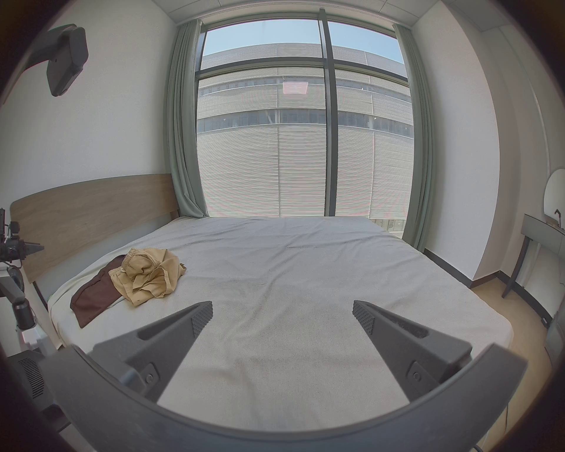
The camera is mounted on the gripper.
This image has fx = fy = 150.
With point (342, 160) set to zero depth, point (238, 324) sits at -0.968 metres.
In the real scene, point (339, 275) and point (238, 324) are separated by 0.401 metres, point to point.
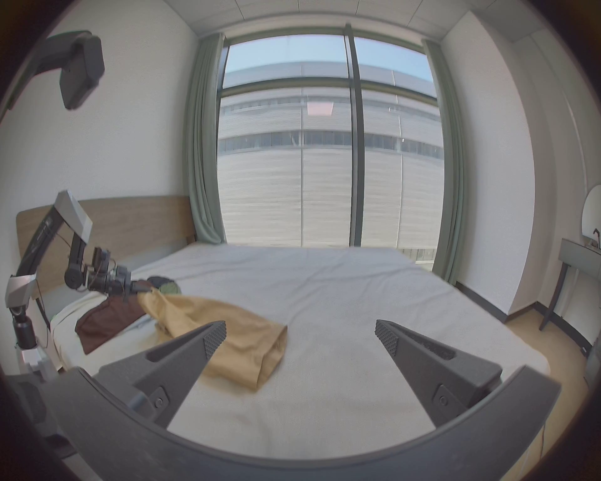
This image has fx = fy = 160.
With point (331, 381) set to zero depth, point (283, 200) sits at 1.226 metres.
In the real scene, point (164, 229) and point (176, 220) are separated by 0.164 metres, point to point.
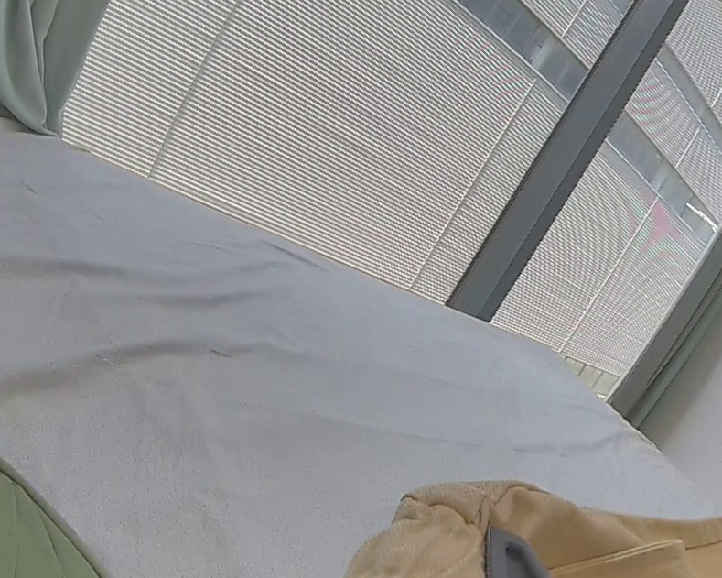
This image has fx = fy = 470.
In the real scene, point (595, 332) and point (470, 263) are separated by 0.667 metres, point to point.
